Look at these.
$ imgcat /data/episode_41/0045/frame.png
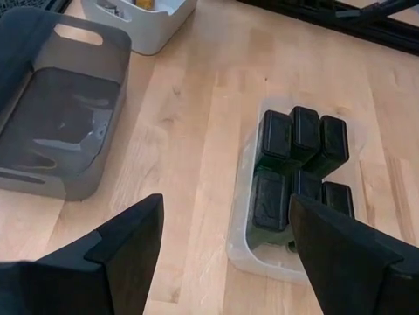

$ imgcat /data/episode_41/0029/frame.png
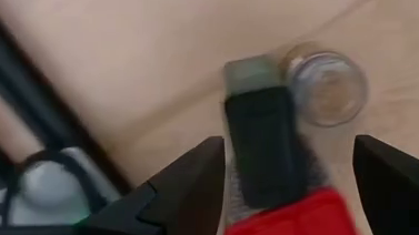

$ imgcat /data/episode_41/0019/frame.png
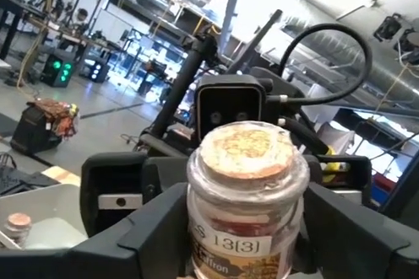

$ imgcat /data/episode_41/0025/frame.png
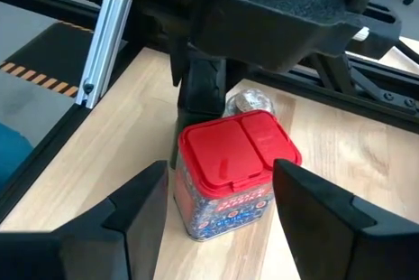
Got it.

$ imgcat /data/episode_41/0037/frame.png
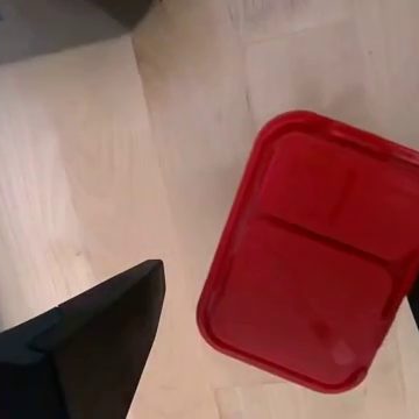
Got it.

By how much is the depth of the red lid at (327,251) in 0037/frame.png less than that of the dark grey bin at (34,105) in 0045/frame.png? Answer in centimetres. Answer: 25.7 centimetres
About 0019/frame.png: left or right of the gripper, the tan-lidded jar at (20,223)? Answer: Left
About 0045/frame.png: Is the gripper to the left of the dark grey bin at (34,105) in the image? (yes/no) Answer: No
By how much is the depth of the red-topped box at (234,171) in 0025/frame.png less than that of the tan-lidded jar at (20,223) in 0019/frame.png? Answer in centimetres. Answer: 25.6 centimetres
